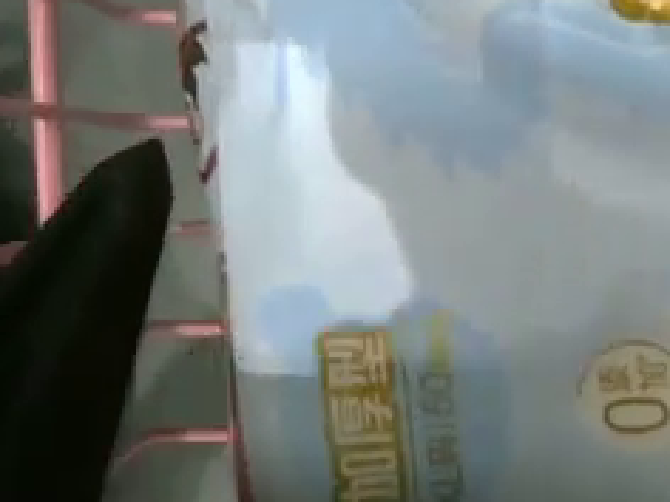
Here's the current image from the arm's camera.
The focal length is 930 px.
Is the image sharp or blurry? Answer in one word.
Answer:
Blurry
Compared with the spot at column 83, row 52, is the spot at column 509, row 233 closer to the camera? Write 1 for yes and 0 for no.
Answer:
1
What is the distance between the camera and the spot at column 319, row 446? Roughly is fine.
Answer:
approx. 103 millimeters
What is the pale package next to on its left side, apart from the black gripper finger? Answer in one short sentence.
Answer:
The package is next to pink bars that look like part of a wire rack or basket.
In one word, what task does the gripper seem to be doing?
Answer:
Picking
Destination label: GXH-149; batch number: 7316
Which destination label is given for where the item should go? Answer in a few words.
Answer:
Label GXH-149
